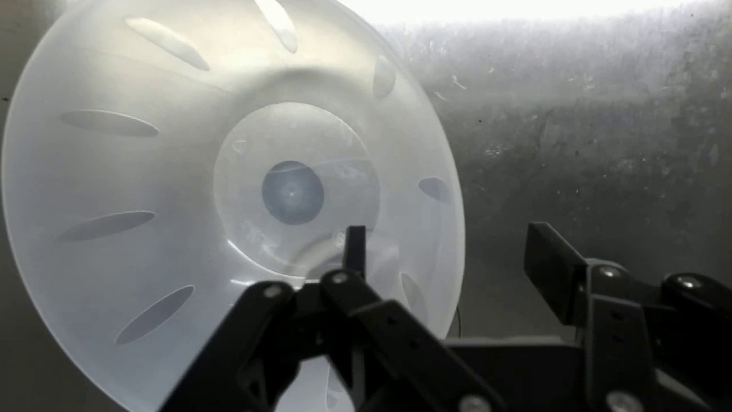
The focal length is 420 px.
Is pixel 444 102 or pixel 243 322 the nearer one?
pixel 243 322

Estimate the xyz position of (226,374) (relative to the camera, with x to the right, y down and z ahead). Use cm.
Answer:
(-2.8, 3.4, 8.5)

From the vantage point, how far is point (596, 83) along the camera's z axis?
0.198 meters

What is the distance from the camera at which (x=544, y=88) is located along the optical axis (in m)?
0.204

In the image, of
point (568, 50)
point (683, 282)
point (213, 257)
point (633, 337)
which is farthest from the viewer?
point (213, 257)

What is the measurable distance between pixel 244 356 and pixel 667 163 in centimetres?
20.5

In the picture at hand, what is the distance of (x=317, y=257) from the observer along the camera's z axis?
0.763 feet

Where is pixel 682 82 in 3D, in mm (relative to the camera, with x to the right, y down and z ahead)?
(143, -56, 189)

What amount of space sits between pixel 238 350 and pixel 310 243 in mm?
141

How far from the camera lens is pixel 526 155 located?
0.695ft

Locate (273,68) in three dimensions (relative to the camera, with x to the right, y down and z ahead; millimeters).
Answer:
(-44, -66, 201)

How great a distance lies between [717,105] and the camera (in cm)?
18.6

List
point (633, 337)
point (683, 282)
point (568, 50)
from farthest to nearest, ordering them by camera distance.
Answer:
point (568, 50) > point (683, 282) > point (633, 337)

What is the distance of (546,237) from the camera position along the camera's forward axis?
0.481 ft

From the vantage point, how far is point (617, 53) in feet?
0.635

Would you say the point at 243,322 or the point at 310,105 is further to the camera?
the point at 310,105

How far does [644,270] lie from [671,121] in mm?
73

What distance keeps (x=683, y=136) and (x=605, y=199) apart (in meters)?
0.043

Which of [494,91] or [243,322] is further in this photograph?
[494,91]

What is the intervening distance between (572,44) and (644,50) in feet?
0.102

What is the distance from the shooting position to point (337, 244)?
23.0cm

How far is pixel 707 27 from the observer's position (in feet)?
0.600

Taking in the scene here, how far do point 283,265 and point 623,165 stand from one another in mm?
182
